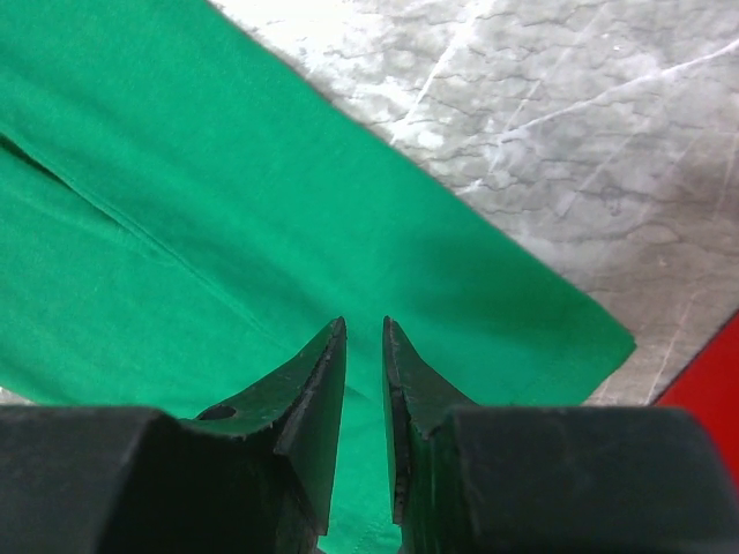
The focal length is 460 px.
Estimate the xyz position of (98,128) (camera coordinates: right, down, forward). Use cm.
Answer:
(-11.1, -5.8, 17.8)

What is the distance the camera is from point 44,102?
0.174 metres

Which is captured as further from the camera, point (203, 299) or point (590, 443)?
point (203, 299)

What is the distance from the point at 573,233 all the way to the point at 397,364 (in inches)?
4.79

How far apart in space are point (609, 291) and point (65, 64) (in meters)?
0.238

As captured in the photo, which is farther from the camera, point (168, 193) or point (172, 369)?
point (172, 369)

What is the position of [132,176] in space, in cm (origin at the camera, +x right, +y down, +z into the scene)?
(-10.2, -4.1, 18.5)

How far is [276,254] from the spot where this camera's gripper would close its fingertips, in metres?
0.069

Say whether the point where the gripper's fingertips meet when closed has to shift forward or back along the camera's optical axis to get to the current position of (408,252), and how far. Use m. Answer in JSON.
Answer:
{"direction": "forward", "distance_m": 0.046}

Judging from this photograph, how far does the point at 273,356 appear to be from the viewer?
0.219m

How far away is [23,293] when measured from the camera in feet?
0.696

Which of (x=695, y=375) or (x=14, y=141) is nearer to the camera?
(x=14, y=141)

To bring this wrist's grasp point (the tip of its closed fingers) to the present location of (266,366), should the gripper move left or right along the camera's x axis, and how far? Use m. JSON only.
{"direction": "left", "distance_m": 0.050}

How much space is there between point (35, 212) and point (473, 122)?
0.626 feet

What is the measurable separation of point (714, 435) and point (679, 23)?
6.06 inches

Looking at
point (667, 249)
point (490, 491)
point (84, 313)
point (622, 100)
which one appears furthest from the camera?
point (84, 313)

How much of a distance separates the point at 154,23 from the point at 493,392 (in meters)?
0.208

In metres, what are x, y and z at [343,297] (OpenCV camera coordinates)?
(-0.016, 0.010, 0.204)

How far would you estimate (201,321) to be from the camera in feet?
0.701

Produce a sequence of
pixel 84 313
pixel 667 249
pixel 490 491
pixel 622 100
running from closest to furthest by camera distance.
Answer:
1. pixel 490 491
2. pixel 622 100
3. pixel 667 249
4. pixel 84 313

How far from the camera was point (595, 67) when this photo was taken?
166mm

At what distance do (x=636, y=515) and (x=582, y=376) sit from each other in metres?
0.196

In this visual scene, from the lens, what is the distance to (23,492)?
0.030m

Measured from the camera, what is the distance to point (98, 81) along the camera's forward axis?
17.1 cm

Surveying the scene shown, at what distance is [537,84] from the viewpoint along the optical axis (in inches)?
6.65

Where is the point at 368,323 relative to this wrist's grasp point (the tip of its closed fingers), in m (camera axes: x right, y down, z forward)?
(0.001, 0.004, 0.058)

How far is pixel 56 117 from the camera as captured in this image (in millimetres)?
176
